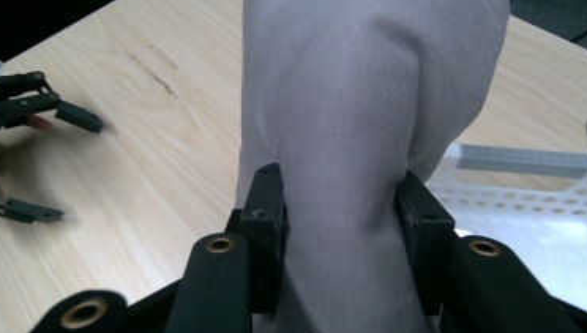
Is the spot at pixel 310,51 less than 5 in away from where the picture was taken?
yep
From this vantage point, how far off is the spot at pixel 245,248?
2.8 in
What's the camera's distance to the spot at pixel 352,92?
3.0 in
